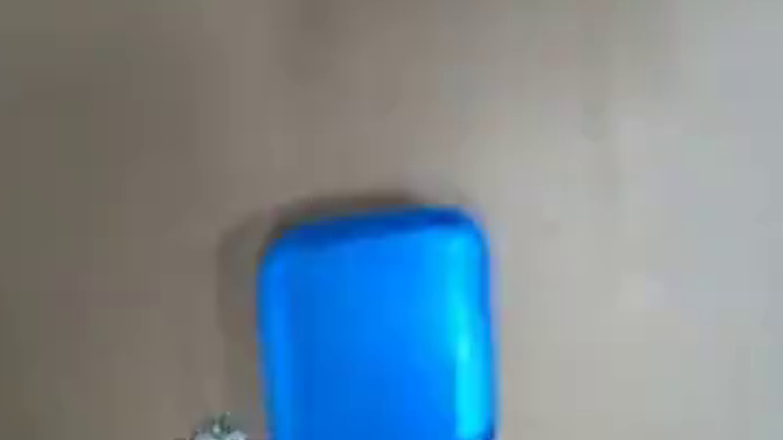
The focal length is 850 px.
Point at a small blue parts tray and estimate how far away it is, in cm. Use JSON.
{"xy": [378, 352], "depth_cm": 28.8}
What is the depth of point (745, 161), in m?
0.34
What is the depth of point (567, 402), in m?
0.33
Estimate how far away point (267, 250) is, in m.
0.29
